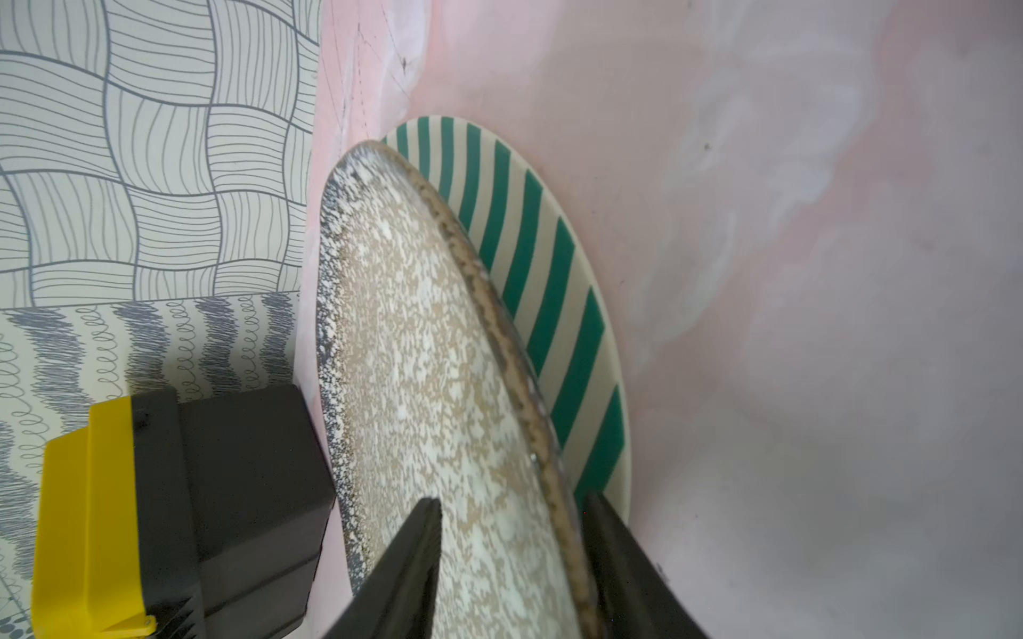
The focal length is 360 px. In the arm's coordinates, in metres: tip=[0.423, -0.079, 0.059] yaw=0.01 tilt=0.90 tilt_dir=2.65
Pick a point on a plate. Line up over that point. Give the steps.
Plate: at (591, 411)
Where the gripper would land: (574, 478)
Gap right in the image ~ 0.004 m
Gap up in the image ~ 0.021 m
Image right, in the arm's axes = (cos(yaw), sin(yaw)) = (cos(0.01), sin(0.01)) = (1.000, 0.010)
Image up, in the arm's axes = (-sin(yaw), cos(yaw)) = (-0.010, 1.000)
Move = gap right * image right + gap up * image up = 0.004 * (1.000, 0.010) + 0.021 * (-0.010, 1.000) = (0.004, 0.021) m
Target = tip + move = (0.423, -0.079) + (0.004, 0.021) = (0.427, -0.058) m
Length of the move = sqrt(0.004**2 + 0.021**2) = 0.021 m
Lined up before moving (within 0.02 m)? 0.021 >= 0.02, so no
